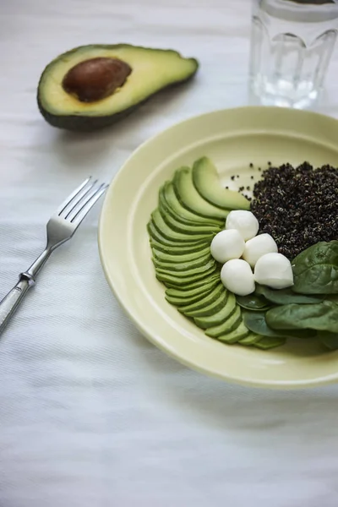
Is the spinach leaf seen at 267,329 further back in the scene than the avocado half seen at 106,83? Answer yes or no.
no
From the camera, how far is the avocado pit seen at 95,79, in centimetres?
roughly 51.6 cm
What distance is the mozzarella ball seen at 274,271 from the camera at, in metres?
roughly 0.427 m
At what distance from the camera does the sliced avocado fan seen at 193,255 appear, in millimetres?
roughly 451 mm
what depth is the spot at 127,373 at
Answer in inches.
roughly 16.7 in
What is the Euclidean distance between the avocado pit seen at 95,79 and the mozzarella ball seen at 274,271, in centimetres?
roughly 19.6 cm
